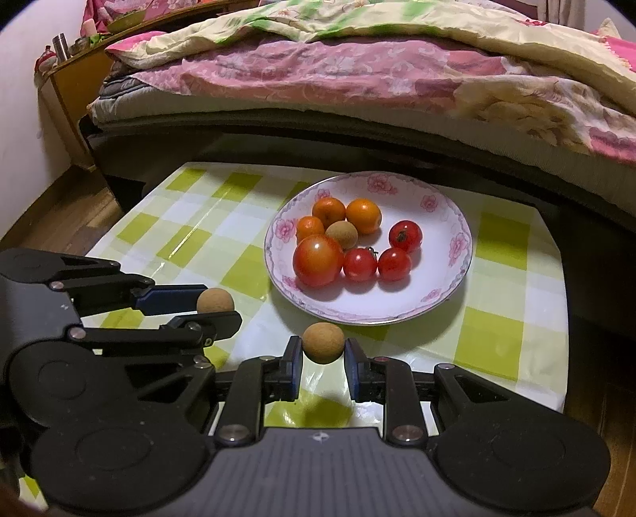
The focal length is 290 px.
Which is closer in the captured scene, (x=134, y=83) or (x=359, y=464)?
(x=359, y=464)

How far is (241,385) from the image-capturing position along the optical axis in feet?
0.27

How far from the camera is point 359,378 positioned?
0.333 feet

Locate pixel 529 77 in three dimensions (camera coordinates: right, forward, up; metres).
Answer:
(0.186, 0.168, 0.176)

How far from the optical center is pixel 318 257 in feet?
0.77

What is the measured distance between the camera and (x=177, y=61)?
1.288 feet

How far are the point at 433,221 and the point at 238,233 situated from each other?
0.21 metres

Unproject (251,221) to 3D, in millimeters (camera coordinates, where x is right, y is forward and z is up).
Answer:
(-81, 344, 66)

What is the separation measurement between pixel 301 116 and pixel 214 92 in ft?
0.43

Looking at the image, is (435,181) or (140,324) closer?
(140,324)

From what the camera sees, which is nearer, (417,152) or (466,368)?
(466,368)

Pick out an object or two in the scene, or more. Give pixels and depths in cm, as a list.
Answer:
- plate (457, 223): 25.1 cm
- pink quilt (358, 76): 25.1 cm

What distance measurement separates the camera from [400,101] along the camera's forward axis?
0.24 metres

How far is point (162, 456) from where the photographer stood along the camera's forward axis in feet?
0.14

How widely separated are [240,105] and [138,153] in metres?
0.39

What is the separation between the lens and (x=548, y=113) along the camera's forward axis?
173 mm

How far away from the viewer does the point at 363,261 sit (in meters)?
0.24

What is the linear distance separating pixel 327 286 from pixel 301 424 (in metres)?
0.12
